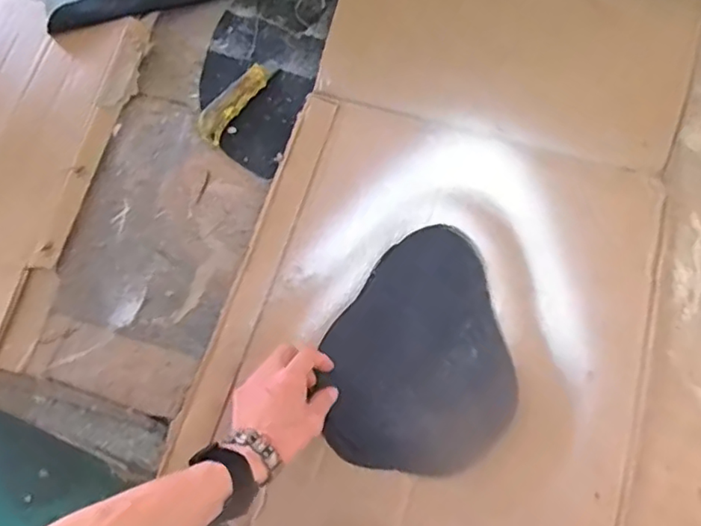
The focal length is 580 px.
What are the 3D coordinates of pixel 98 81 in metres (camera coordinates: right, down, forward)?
(-0.330, -0.238, 0.755)

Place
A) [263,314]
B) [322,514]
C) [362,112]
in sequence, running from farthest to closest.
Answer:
1. [362,112]
2. [263,314]
3. [322,514]

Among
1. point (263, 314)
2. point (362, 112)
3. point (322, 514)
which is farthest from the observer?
point (362, 112)

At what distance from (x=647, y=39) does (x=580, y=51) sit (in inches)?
3.38

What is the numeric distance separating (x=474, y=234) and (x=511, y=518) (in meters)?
0.318

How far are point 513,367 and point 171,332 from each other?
0.393 meters

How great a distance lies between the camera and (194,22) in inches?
31.88

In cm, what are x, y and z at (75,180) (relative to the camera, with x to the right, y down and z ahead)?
(-34.2, -10.3, 71.8)

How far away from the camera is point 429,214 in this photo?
0.708 m

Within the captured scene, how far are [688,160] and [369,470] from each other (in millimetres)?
542

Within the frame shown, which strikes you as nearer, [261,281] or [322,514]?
[322,514]

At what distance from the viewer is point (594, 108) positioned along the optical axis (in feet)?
2.391

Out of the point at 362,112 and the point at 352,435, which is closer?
the point at 352,435

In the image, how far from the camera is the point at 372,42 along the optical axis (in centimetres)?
75.9

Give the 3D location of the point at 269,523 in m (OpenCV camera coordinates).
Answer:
(-0.085, 0.274, 0.606)

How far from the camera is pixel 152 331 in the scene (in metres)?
0.676

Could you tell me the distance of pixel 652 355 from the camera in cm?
64.1

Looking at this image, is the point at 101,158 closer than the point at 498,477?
No

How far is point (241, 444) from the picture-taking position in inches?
20.42

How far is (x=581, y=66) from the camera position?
73.8cm

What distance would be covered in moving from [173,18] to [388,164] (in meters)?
0.381

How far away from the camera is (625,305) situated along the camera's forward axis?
0.665 meters

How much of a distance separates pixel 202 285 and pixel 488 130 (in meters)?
0.406
